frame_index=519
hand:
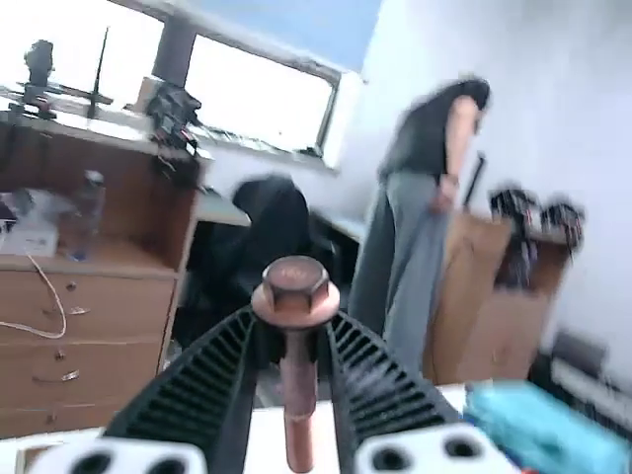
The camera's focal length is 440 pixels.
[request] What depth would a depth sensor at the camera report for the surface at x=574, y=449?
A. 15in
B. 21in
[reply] B. 21in
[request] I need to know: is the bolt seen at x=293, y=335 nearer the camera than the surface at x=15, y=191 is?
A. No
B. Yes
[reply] B. Yes
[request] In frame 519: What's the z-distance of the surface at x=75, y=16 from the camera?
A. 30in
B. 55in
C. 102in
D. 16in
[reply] B. 55in
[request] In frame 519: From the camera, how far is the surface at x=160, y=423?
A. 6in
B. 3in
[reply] B. 3in
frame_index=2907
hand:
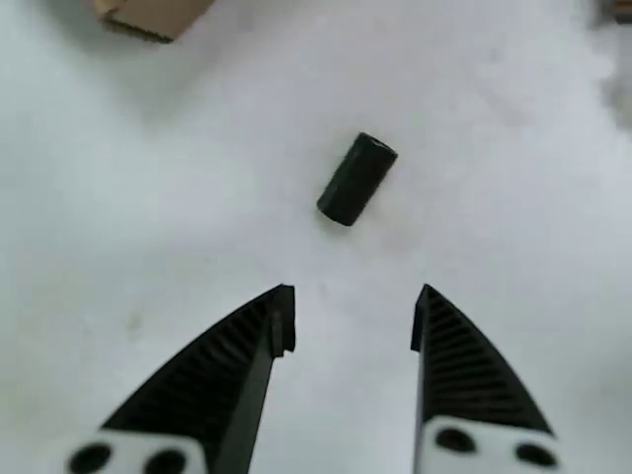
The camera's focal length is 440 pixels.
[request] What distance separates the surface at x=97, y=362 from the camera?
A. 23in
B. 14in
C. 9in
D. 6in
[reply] C. 9in
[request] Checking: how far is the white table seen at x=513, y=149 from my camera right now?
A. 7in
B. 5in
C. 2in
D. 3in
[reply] A. 7in
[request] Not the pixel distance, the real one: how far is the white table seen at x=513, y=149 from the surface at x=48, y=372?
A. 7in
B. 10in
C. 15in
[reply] B. 10in
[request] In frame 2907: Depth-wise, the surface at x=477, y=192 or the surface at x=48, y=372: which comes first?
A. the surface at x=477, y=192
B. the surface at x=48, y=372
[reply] A. the surface at x=477, y=192
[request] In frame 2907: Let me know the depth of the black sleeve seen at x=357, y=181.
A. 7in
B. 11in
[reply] A. 7in
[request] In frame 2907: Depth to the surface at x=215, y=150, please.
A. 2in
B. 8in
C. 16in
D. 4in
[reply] B. 8in
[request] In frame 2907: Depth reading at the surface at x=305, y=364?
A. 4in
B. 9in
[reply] B. 9in
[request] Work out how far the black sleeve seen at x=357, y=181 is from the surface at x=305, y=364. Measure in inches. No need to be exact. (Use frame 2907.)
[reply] 4in
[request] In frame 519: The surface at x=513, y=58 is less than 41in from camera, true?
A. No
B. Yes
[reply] A. No
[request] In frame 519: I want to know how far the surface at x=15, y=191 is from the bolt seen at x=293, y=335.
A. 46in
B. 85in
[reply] A. 46in
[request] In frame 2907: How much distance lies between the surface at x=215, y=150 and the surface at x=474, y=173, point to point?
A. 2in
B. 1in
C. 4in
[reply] C. 4in
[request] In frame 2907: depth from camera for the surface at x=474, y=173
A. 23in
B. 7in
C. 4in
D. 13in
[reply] B. 7in
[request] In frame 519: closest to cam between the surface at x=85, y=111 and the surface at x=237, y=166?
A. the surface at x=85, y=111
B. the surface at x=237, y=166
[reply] A. the surface at x=85, y=111
